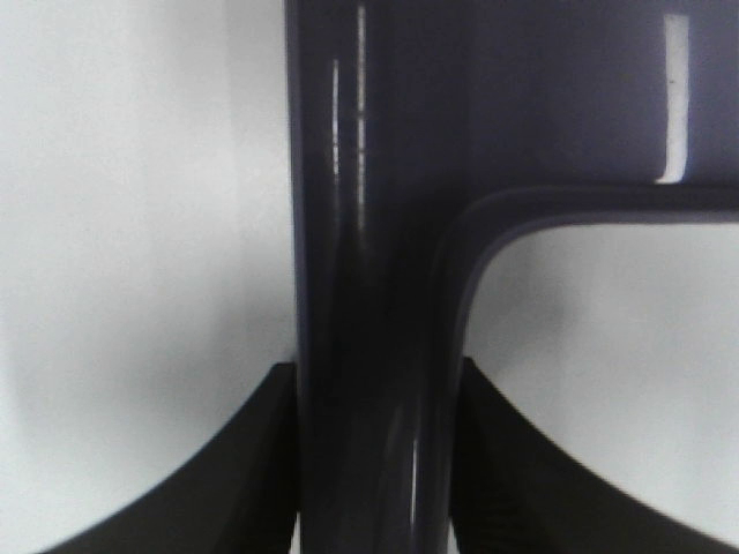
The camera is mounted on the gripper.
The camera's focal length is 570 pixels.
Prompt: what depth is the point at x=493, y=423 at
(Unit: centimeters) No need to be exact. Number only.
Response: 9

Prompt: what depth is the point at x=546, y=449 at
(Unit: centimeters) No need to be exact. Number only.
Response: 8

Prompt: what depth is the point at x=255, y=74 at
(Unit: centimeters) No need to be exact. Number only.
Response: 12

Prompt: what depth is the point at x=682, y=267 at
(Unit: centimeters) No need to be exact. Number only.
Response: 13

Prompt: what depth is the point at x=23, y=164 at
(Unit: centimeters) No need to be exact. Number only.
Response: 12

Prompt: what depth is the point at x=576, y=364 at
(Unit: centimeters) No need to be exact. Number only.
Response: 14

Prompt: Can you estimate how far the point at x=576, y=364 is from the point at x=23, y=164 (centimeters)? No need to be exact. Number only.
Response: 14

